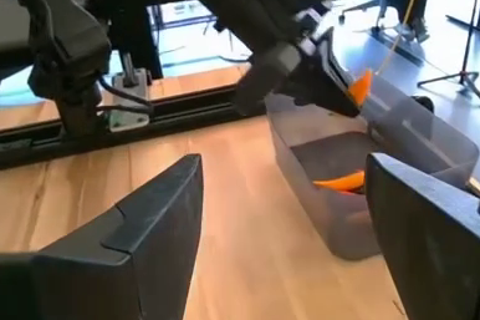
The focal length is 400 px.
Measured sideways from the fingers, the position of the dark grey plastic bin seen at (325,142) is 8 cm right.
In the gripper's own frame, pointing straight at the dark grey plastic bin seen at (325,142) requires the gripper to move down.
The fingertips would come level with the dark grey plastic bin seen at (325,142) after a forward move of 36 cm.
